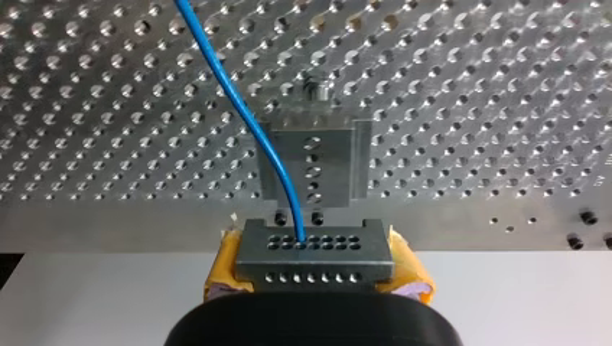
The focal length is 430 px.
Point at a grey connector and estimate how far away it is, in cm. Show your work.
Position in the image: (315, 253)
Edge pixels: (235, 255), (391, 255)
Apparent span = 391 - 235 = 156 px
True span ≈ 4.1 cm
Depth = focal length × true span / apparent span = 430 × 4.1 / 156 = 11.3 cm
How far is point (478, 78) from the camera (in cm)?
26.7
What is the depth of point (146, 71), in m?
0.270
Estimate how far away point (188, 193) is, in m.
0.337
